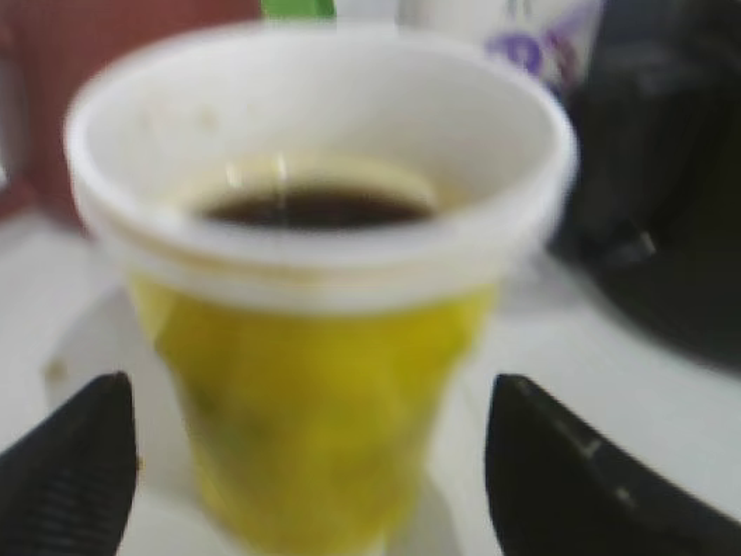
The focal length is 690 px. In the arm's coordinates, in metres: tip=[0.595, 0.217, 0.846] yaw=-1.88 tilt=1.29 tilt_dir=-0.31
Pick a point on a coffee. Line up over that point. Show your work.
Coffee: pixel (317, 209)
Spot straight below the gripper: (302, 526)
Error right in the picture ≈ 0.001 m
Error up in the picture ≈ 0.032 m
Picture right, in the arm's axes = (cos(yaw), sin(yaw)) = (cos(-1.88), sin(-1.88)) = (-0.304, -0.953)
Picture up, in the arm's axes = (-sin(yaw), cos(yaw)) = (0.953, -0.304)
Move = error right * picture right + error up * picture up = 0.001 * (-0.304, -0.953) + 0.032 * (0.953, -0.304) = (0.030, -0.011) m
New position = tip + move = (0.595, 0.217) + (0.030, -0.011) = (0.625, 0.206) m
Distance to move = sqrt(0.030^2 + (-0.011)^2) = 0.032 m
Already lined up (within 0.02 m)? 0.032 >= 0.02, so no
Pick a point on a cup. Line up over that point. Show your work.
Cup: pixel (320, 289)
Spot straight below the gripper: (302, 526)
Error right in the picture ≈ -0.001 m
Error up in the picture ≈ -0.018 m (as if seen from straight overhead; perspective puts the point's pixel above the landing spot)
Picture right, in the arm's axes = (cos(yaw), sin(yaw)) = (cos(-1.88), sin(-1.88)) = (-0.304, -0.953)
Picture up, in the arm's axes = (-sin(yaw), cos(yaw)) = (0.953, -0.304)
Move = error right * picture right + error up * picture up = -0.001 * (-0.304, -0.953) + (-0.018) * (0.953, -0.304) = (-0.017, 0.006) m
New position = tip + move = (0.595, 0.217) + (-0.017, 0.006) = (0.578, 0.223) m
Distance to move = sqrt((-0.017)^2 + 0.006^2) = 0.018 m
Already lined up (within 0.02 m)? 0.018 < 0.02, so yes
